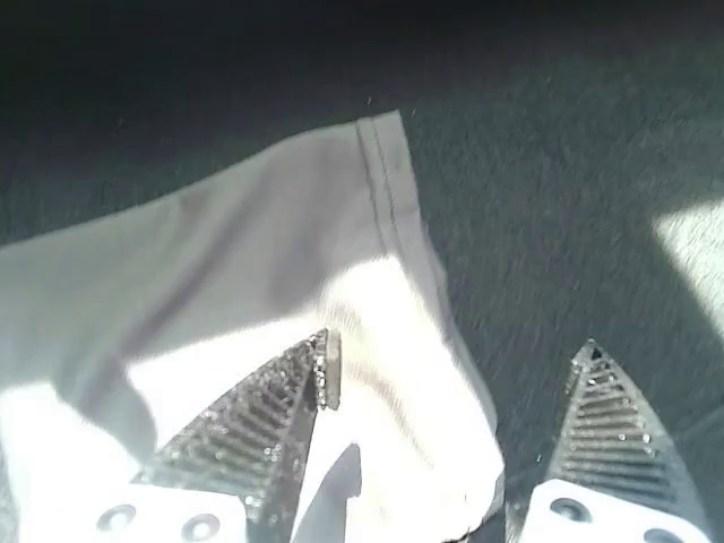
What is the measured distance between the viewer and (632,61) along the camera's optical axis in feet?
0.98

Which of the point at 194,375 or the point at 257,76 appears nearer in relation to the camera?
the point at 194,375

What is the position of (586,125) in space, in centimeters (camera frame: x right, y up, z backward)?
(12.6, 7.6, -28.2)

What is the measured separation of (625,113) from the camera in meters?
0.29

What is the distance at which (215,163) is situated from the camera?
0.25 meters

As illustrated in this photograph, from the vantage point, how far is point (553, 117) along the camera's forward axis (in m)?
0.28

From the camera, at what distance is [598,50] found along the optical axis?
0.979 feet

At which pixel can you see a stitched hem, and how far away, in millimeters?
[385, 170], 260 millimeters

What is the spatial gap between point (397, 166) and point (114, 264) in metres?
0.14

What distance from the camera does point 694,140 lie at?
28.8cm

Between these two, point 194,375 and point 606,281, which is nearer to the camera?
point 194,375

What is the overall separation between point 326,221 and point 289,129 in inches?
2.05

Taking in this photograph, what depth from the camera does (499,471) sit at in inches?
8.78

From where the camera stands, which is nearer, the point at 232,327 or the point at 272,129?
the point at 232,327

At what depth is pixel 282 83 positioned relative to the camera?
267 millimetres

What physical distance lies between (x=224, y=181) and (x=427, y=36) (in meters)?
0.14

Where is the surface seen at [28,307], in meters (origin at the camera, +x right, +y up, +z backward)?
(-0.141, -0.019, -0.224)

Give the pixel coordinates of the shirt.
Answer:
(283, 283)

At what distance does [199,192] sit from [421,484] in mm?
163
